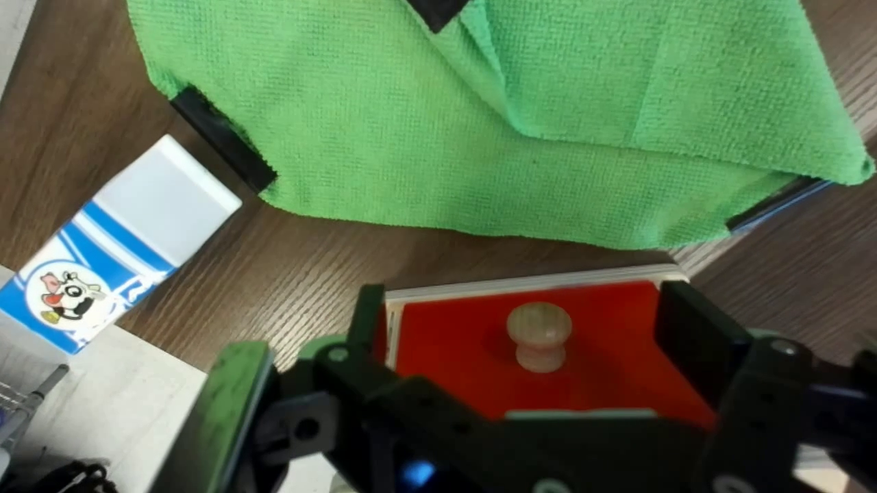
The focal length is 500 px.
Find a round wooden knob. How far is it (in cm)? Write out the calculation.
Location: (540, 328)
Endpoints: (538, 302), (538, 372)
Size in the image = 372 - 302 = 70 px
Actual size ≈ 2.6 cm
Depth = focal length × actual size / size in the image = 500 × 2.6 / 70 = 18.6 cm
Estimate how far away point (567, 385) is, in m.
0.172
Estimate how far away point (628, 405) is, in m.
0.160
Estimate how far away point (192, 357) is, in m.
0.276
